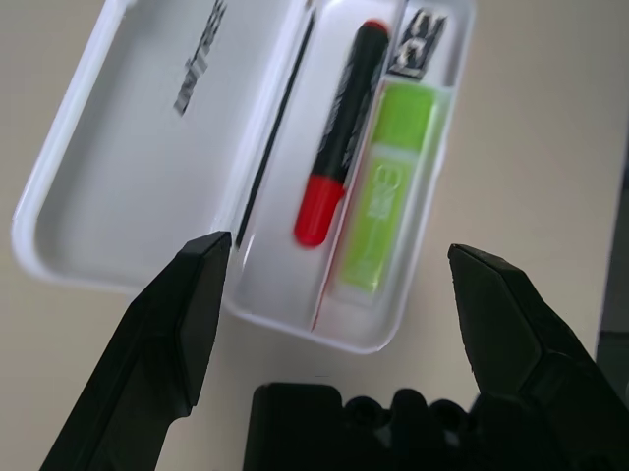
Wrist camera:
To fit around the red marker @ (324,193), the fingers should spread 17 mm.
